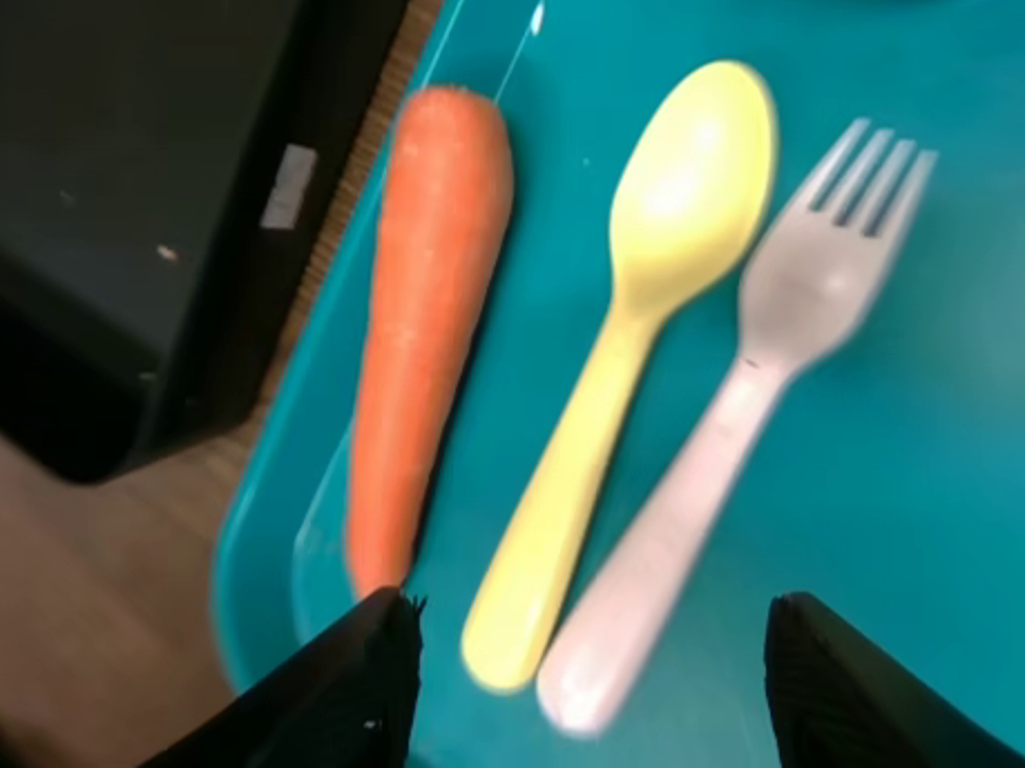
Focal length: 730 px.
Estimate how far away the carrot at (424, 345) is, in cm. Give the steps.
Real span ≈ 2.4 cm
Endpoints: (366, 335), (465, 353)
Span in pixels = √((465 - 366)² + (353 - 335)²) = 101 px
Depth = focal length · real span / span in pixels = 730 · 2.4 / 101 = 17.3 cm
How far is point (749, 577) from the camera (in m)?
0.170
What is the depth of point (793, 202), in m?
0.159
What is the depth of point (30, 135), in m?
0.243
